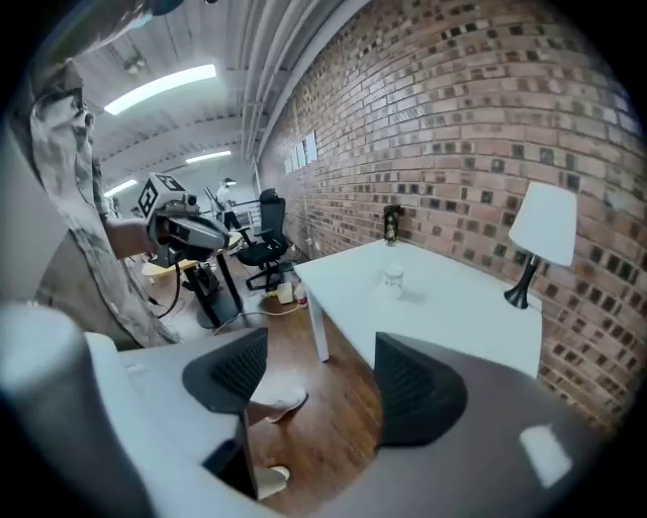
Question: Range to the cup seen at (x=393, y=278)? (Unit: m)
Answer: 0.391 meters

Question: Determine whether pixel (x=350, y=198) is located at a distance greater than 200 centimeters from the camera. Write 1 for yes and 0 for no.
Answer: 0

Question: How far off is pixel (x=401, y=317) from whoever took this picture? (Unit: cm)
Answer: 35.6 centimeters

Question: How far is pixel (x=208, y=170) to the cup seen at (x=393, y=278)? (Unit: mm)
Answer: 5814 millimeters

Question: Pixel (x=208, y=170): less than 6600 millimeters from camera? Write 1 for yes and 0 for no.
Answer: 1

